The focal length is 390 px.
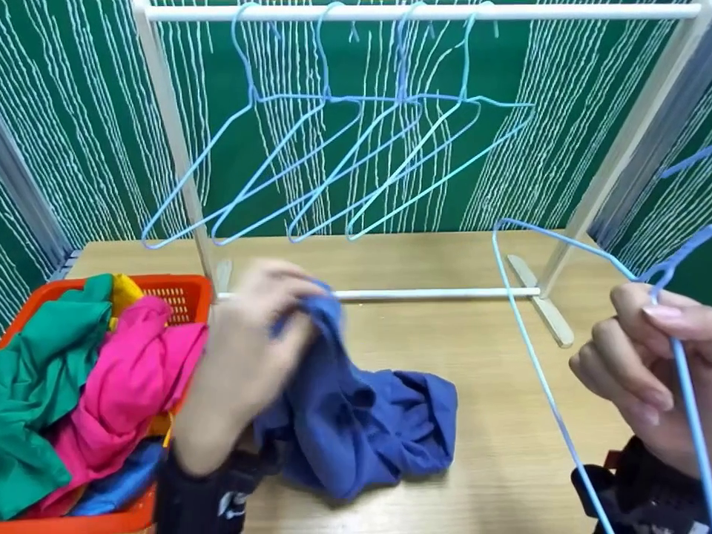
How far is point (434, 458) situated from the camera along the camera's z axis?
483mm

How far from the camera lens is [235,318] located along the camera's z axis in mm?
274

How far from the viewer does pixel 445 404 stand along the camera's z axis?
0.51 m

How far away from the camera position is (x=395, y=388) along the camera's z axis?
529mm

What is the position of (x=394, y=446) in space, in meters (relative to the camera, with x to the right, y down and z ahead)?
(0.047, 0.219, 0.481)

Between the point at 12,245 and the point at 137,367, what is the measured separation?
0.53m

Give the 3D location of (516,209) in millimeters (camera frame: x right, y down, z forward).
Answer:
(350, -125, 900)

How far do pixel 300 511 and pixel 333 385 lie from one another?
0.19 meters

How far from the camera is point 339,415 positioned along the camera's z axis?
1.606ft

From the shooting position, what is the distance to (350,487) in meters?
0.45

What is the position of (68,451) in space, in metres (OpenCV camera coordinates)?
(-0.312, 0.199, 0.394)

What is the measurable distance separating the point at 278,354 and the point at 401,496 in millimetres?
313

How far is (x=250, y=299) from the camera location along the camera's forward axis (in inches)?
11.15

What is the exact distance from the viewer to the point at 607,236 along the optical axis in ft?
3.10

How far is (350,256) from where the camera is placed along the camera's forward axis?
2.767 feet
